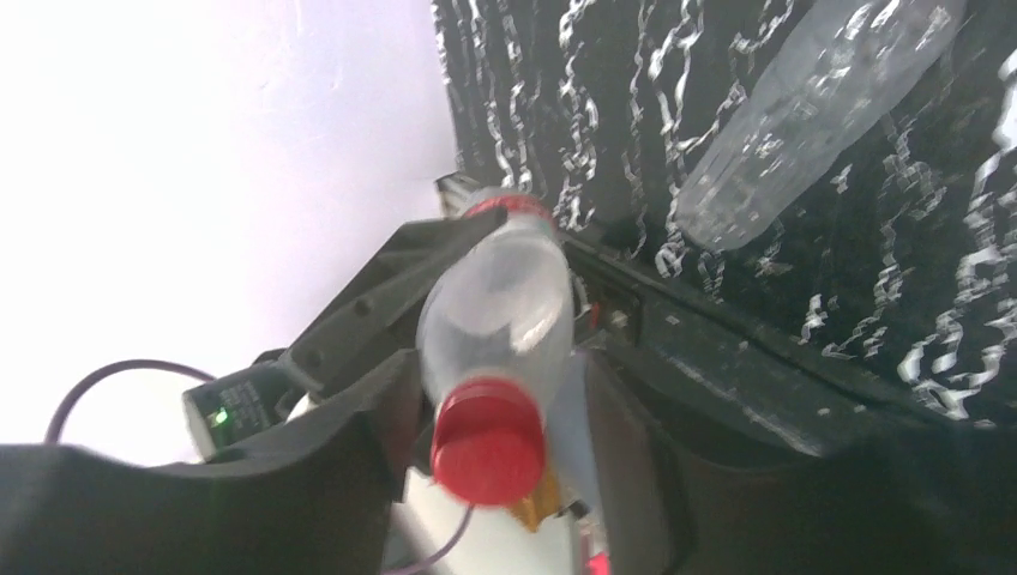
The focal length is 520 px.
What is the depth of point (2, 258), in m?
0.545
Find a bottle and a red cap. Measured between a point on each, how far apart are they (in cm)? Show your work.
Bottle: at (859, 50), depth ≈ 23.9 cm
Red cap: at (488, 455), depth ≈ 13.6 cm
Offset across the image ≈ 22.9 cm
Depth offset = 23.9 − 13.6 = 10.3 cm
Straight-line distance = √(offset across the image² + depth offset²) = √(22.9² + 10.3²) = 25.1 cm
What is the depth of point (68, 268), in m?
0.582
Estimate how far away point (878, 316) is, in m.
0.334
